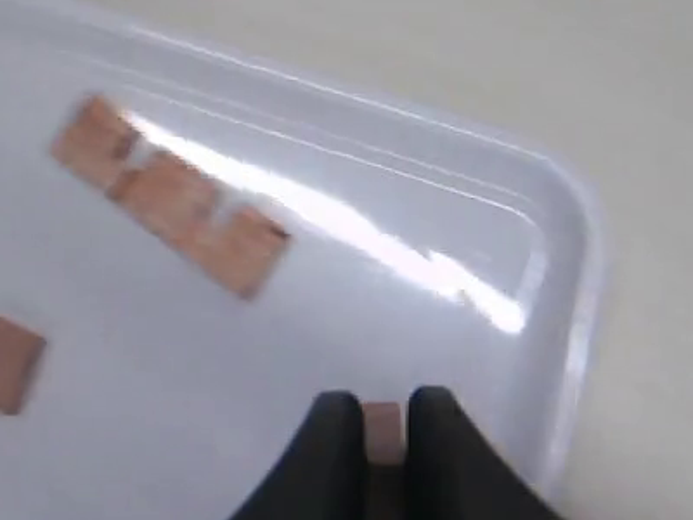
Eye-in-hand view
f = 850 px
**Please report the distance between the lens and pixel (49,153). (Unit: m)**
0.273

**Estimate the distance from the camera to pixel (32,115). (Unit: m)**
0.275

**depth from camera for pixel (340,300)
(Unit: m)**
0.261

**How far away from the viewer does pixel (134,122) sit in m?**
0.271

**How far from the camera would you say pixel (127,453) is in m?**
0.263

**Report the depth value at pixel (660,338). (Unit: m)**
0.252

**So how far away from us is pixel (2,507) in this picture in m?**
0.266

**How far are pixel (49,153) and pixel (340,300) from each other in m?**
0.104

